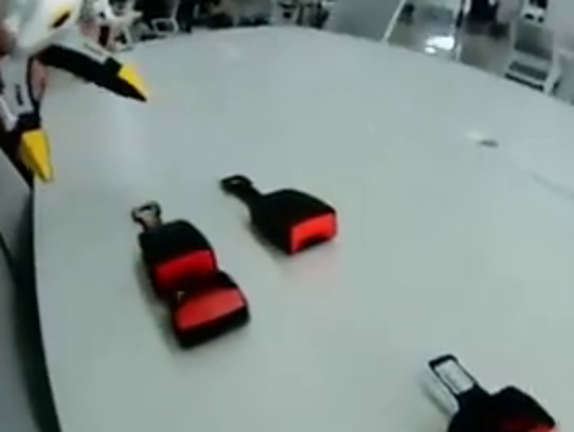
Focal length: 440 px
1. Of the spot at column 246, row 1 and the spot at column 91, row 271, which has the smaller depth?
The spot at column 91, row 271
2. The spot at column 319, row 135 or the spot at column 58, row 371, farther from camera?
The spot at column 319, row 135
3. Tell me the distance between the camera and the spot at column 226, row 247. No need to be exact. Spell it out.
Thirty-seven centimetres
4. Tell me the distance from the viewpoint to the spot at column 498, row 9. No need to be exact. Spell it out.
Four hundred eighty centimetres
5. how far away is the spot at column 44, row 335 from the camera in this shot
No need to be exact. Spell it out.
Twenty-eight centimetres
